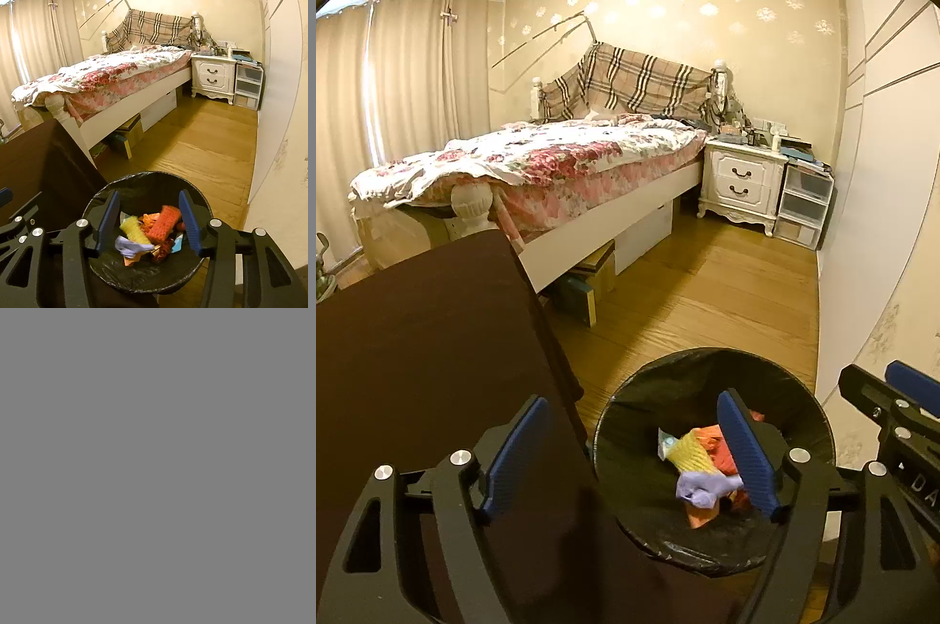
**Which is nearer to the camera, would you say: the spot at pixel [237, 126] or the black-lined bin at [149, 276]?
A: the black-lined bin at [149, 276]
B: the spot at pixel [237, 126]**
A: the black-lined bin at [149, 276]

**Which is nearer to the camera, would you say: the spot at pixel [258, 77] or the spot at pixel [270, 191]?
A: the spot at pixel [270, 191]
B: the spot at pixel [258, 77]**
A: the spot at pixel [270, 191]

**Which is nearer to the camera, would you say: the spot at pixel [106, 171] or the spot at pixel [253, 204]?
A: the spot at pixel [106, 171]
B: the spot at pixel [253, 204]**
B: the spot at pixel [253, 204]

